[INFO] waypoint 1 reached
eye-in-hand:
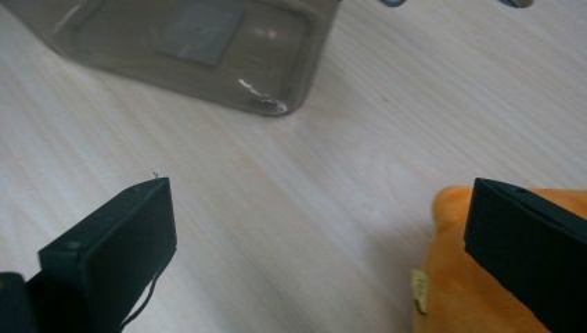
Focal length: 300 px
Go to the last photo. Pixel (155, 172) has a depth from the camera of 19.1 cm.
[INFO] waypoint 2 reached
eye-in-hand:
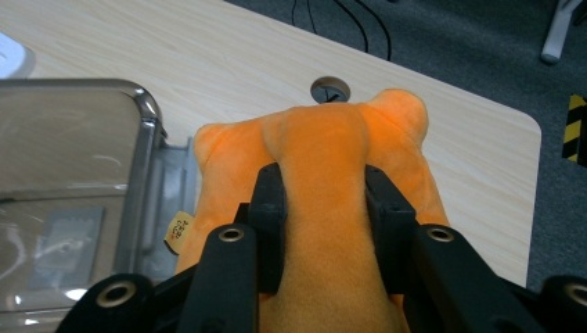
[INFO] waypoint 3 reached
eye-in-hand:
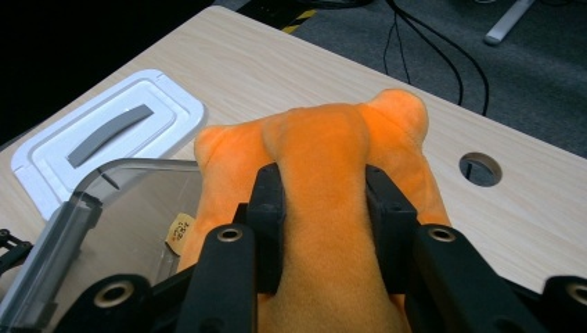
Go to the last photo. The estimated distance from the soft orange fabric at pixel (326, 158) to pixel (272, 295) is 5.0 cm.
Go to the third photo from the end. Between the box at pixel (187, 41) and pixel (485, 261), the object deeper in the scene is the box at pixel (187, 41).
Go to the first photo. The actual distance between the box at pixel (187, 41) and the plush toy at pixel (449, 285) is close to 23.6 cm.
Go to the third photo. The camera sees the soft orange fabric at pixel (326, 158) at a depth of 10.9 cm.
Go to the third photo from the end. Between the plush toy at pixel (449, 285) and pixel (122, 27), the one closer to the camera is the plush toy at pixel (449, 285).
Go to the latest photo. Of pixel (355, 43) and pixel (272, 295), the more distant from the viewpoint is pixel (355, 43).
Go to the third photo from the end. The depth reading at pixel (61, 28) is 23.0 cm.
